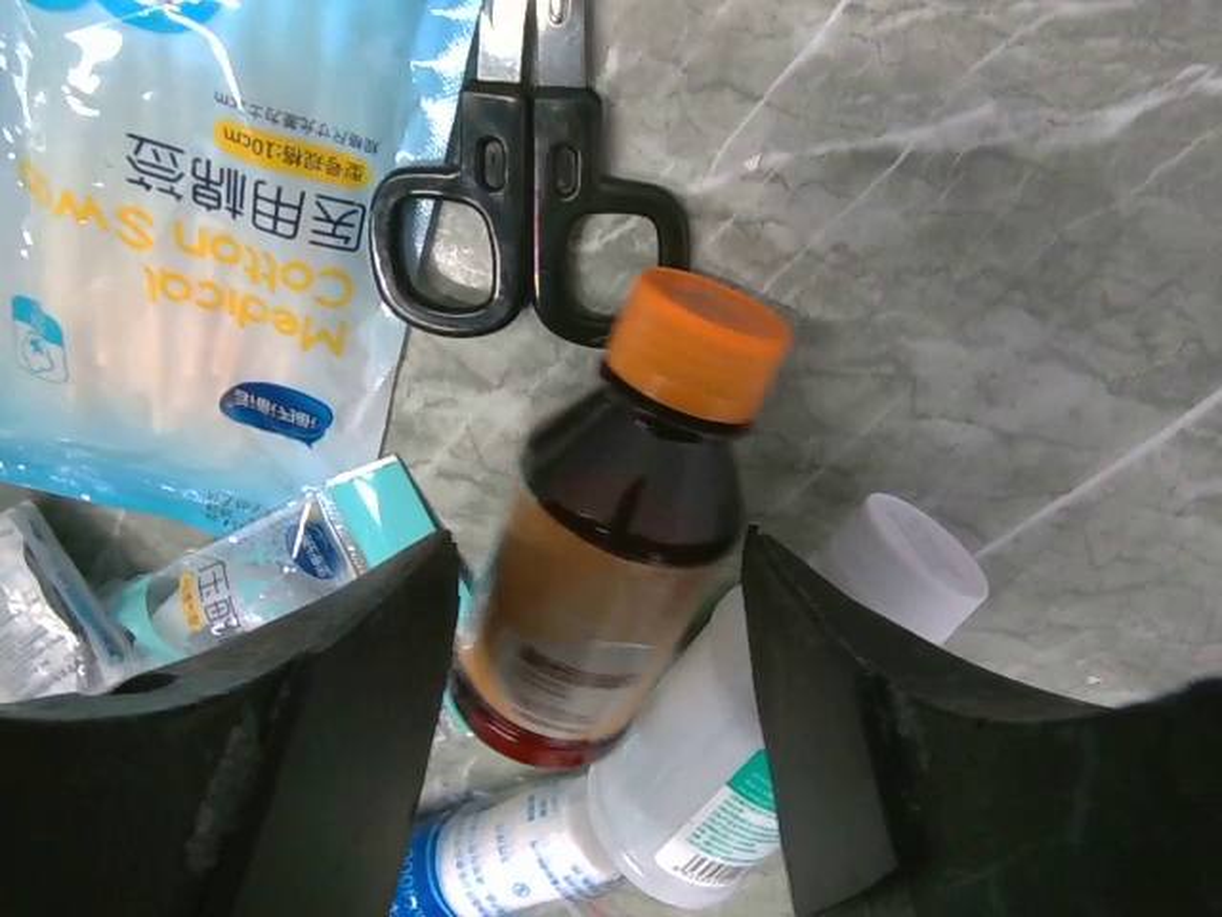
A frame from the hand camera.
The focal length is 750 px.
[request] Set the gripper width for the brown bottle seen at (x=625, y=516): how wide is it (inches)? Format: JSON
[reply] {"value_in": 1.5}
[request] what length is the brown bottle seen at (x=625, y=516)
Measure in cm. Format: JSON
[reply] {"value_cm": 10.1}
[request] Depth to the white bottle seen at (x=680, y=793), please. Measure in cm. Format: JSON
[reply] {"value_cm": 15.8}
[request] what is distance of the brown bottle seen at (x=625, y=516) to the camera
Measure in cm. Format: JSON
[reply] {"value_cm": 12.7}
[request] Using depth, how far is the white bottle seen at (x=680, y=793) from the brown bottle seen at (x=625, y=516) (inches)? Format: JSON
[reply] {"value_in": 2.7}
